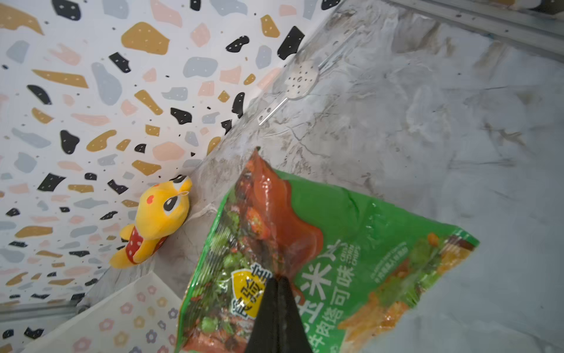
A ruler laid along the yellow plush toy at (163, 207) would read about 20.9 cm.
